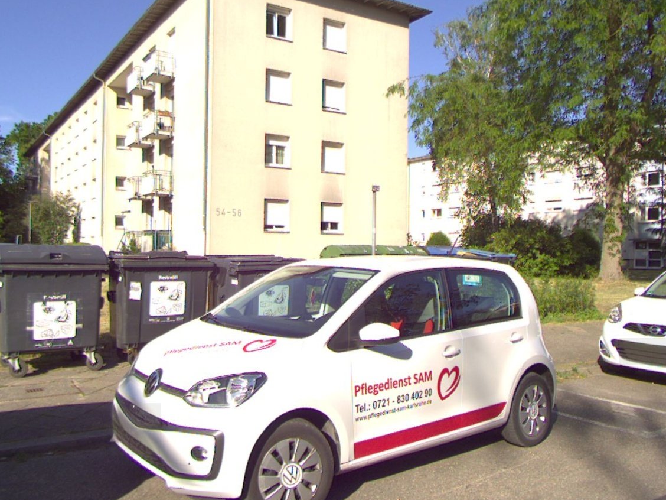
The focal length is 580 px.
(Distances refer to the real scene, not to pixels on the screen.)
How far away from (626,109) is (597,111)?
104 centimetres

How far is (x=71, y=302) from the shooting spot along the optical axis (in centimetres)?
645

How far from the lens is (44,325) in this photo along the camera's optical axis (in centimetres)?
624

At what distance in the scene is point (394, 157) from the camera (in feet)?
97.5

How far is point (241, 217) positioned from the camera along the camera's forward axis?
81.1 feet

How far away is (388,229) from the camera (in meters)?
29.4

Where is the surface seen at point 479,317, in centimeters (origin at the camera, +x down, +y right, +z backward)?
(48, 108, -450)

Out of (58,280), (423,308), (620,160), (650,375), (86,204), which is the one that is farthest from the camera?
(86,204)

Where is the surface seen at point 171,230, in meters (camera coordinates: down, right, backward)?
(-0.88, -7.79, -27.32)

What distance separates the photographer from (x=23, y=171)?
68.2 m

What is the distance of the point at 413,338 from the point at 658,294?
5.32 metres

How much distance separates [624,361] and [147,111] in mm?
23878

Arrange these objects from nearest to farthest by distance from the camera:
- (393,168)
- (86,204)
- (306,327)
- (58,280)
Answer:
1. (306,327)
2. (58,280)
3. (393,168)
4. (86,204)

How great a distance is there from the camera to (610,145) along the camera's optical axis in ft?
69.9

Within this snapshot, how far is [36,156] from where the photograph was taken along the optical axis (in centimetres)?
6550

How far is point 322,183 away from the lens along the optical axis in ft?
89.0

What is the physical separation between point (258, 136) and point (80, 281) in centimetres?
1933

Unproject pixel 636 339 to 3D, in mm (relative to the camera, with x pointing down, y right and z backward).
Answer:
(1045, 3668, -7491)

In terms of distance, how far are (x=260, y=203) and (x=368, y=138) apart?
22.4 feet

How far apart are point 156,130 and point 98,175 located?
14.5 metres

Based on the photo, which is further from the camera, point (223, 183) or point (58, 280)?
point (223, 183)

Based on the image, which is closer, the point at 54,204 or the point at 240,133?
the point at 240,133

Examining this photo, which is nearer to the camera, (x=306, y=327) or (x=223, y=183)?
(x=306, y=327)
